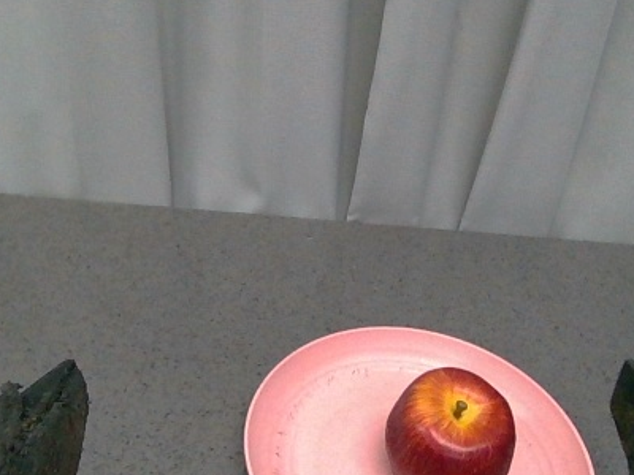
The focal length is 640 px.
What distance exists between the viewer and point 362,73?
655mm

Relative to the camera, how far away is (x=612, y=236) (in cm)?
72.8

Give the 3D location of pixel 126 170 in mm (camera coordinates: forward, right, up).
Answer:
(710, -217, 76)

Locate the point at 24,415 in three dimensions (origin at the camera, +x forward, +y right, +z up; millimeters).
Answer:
(79, -38, -23)

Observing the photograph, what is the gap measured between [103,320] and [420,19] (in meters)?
0.400

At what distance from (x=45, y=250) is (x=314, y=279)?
0.910ft

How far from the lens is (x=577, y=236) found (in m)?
0.732

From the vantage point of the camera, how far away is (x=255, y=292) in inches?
23.45

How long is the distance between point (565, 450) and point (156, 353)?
315mm

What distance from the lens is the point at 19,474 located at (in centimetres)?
7.4

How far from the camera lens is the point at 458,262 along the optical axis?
0.672 meters

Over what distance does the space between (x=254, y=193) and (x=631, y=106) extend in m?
0.400

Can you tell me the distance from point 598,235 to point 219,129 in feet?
1.444

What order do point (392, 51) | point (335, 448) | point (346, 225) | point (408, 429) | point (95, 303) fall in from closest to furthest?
point (408, 429)
point (335, 448)
point (95, 303)
point (392, 51)
point (346, 225)

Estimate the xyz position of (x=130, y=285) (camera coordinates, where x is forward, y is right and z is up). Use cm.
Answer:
(59.2, -17.7, -4.6)

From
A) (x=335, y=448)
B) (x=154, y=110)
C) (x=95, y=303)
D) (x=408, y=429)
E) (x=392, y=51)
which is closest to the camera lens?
(x=408, y=429)

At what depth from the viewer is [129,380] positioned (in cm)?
48.3

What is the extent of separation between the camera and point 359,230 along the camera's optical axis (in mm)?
713

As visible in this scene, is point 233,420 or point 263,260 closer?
point 233,420

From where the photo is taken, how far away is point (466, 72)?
0.640 metres

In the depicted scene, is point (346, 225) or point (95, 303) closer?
point (95, 303)

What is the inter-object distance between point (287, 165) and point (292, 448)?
1.155 feet

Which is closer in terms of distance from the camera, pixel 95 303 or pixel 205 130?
pixel 95 303
